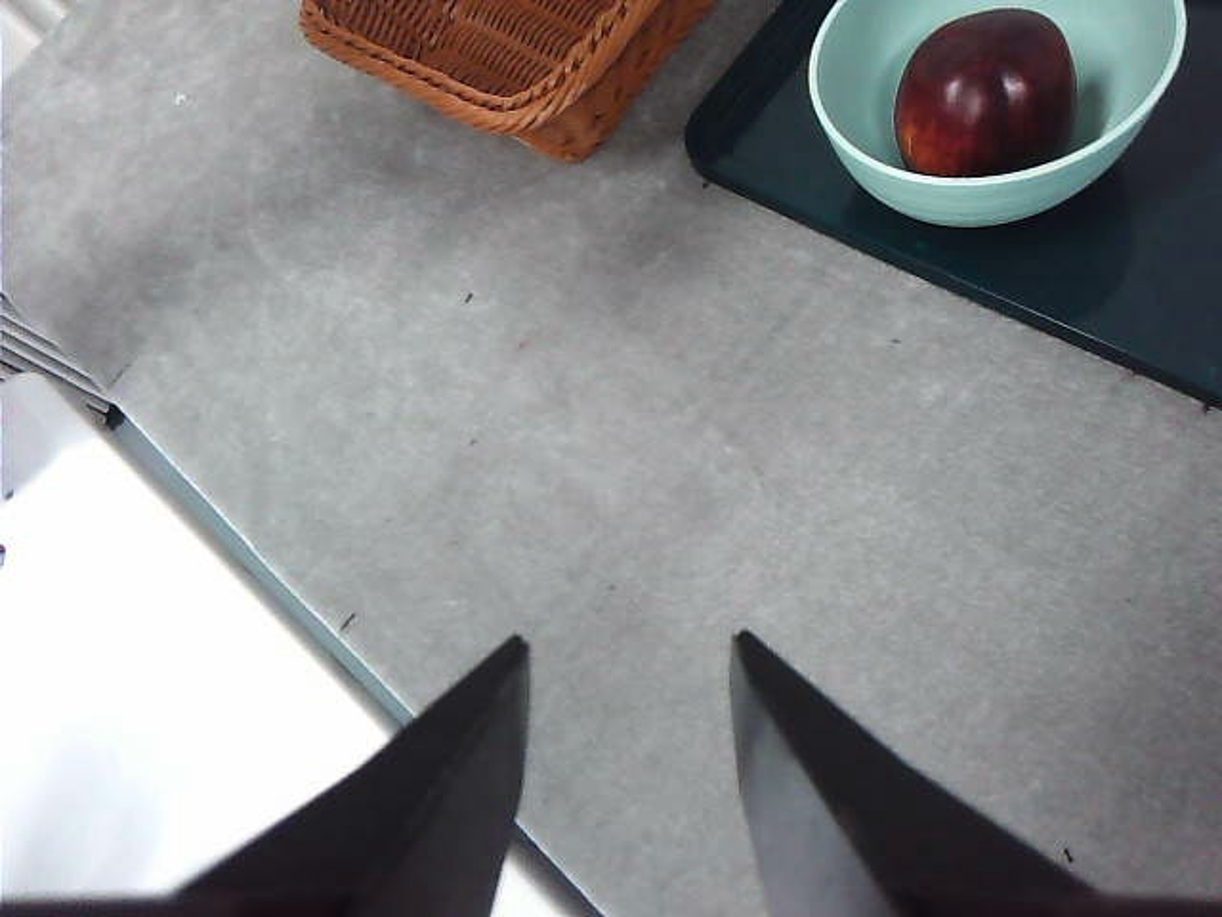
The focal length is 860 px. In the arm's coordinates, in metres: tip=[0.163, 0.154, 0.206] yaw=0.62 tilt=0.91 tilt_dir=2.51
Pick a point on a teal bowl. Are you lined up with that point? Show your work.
Teal bowl: at (850, 115)
Spot straight below the gripper: (834, 796)
Offset right in the picture ~ 0.037 m
Offset up in the picture ~ 0.240 m
Picture right, in the arm's axes = (cos(yaw), sin(yaw)) = (cos(0.62), sin(0.62)) = (0.814, 0.581)
Picture up, in the arm's axes = (-sin(yaw), cos(yaw)) = (-0.581, 0.814)
Move = offset right * picture right + offset up * picture up = 0.037 * (0.814, 0.581) + 0.240 * (-0.581, 0.814) = (-0.109, 0.217) m
Goal = tip + move = (0.163, 0.154) + (-0.109, 0.217) = (0.054, 0.371) m
Distance to move = sqrt((-0.109)**2 + 0.217**2) = 0.243 m
Lined up (within 0.02 m)? 0.243 >= 0.02, so no
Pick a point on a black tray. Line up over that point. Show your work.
Black tray: at (1127, 268)
Spot straight below the gripper: (834, 796)
Offset right in the picture ~ 0.121 m
Offset up in the picture ~ 0.171 m
Picture right, in the arm's axes = (cos(yaw), sin(yaw)) = (cos(0.62), sin(0.62)) = (0.814, 0.581)
Picture up, in the arm's axes = (-sin(yaw), cos(yaw)) = (-0.581, 0.814)
Move = offset right * picture right + offset up * picture up = 0.121 * (0.814, 0.581) + 0.171 * (-0.581, 0.814) = (-0.001, 0.209) m
Goal = tip + move = (0.163, 0.154) + (-0.001, 0.209) = (0.162, 0.363) m
Distance to move = sqrt((-0.001)**2 + 0.209**2) = 0.209 m
Already lined up (within 0.02 m)? 0.209 >= 0.02, so no
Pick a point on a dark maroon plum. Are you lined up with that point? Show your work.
Dark maroon plum: at (988, 90)
Spot straight below the gripper: (834, 796)
Offset right in the picture ~ 0.082 m
Offset up in the picture ~ 0.213 m
Picture right, in the arm's axes = (cos(yaw), sin(yaw)) = (cos(0.62), sin(0.62)) = (0.814, 0.581)
Picture up, in the arm's axes = (-sin(yaw), cos(yaw)) = (-0.581, 0.814)
Move = offset right * picture right + offset up * picture up = 0.082 * (0.814, 0.581) + 0.213 * (-0.581, 0.814) = (-0.057, 0.221) m
Goal = tip + move = (0.163, 0.154) + (-0.057, 0.221) = (0.106, 0.375) m
Distance to move = sqrt((-0.057)**2 + 0.221**2) = 0.228 m
Lined up (within 0.02 m)? 0.228 >= 0.02, so no
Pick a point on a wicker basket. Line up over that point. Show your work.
Wicker basket: at (506, 58)
Spot straight below the gripper: (834, 796)
Offset right in the picture ~ -0.129 m
Offset up in the picture ~ 0.362 m
Picture right, in the arm's axes = (cos(yaw), sin(yaw)) = (cos(0.62), sin(0.62)) = (0.814, 0.581)
Picture up, in the arm's axes = (-sin(yaw), cos(yaw)) = (-0.581, 0.814)
Move = offset right * picture right + offset up * picture up = -0.129 * (0.814, 0.581) + 0.362 * (-0.581, 0.814) = (-0.315, 0.220) m
Goal = tip + move = (0.163, 0.154) + (-0.315, 0.220) = (-0.152, 0.374) m
Distance to move = sqrt((-0.315)**2 + 0.220**2) = 0.384 m
Already lined up (within 0.02 m)? 0.384 >= 0.02, so no
